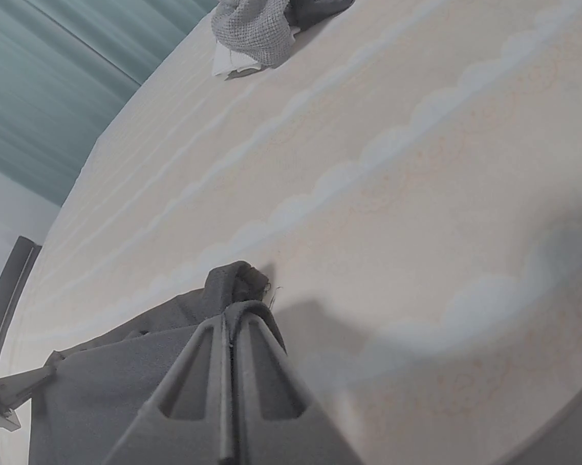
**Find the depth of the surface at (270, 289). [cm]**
12.6 cm.

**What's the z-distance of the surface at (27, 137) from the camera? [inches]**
49.6 in.

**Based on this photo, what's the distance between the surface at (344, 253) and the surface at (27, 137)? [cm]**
235.8 cm.

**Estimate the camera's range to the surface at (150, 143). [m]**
0.366 m.

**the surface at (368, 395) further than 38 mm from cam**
Yes.

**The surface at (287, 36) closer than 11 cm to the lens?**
No.

